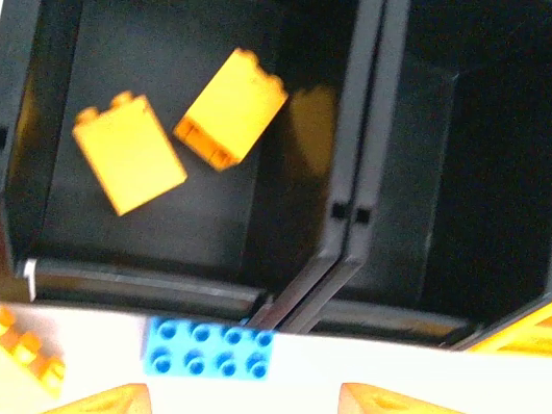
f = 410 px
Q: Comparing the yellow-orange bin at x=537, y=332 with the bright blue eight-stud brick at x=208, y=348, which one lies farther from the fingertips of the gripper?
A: yellow-orange bin
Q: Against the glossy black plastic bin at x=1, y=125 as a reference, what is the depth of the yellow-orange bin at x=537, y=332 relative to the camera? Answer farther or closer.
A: farther
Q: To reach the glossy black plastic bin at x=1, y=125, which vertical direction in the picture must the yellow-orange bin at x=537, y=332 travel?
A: up
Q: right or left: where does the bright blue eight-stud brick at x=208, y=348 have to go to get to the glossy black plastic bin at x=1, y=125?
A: left
